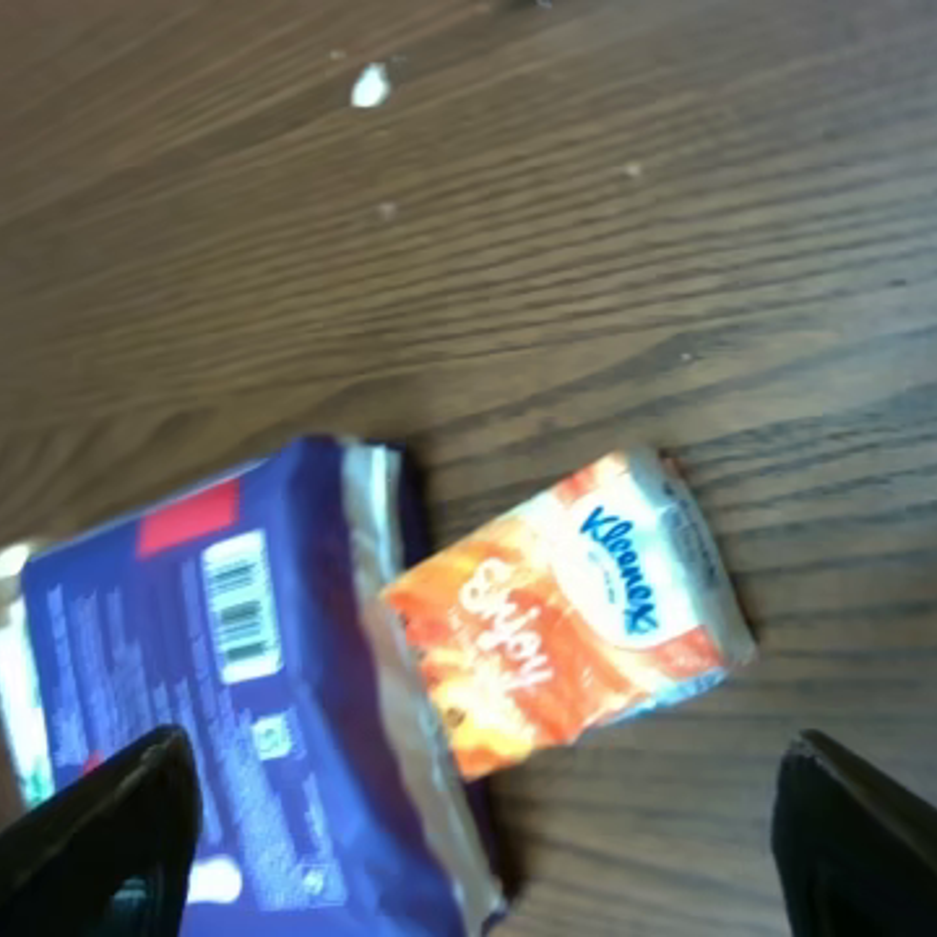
### which way to nudge the arm for the packet at 573,620, left or right
right

### Along the gripper's pointing direction, how far is the fingertip plane from the packet at 573,620 in meters?
0.084

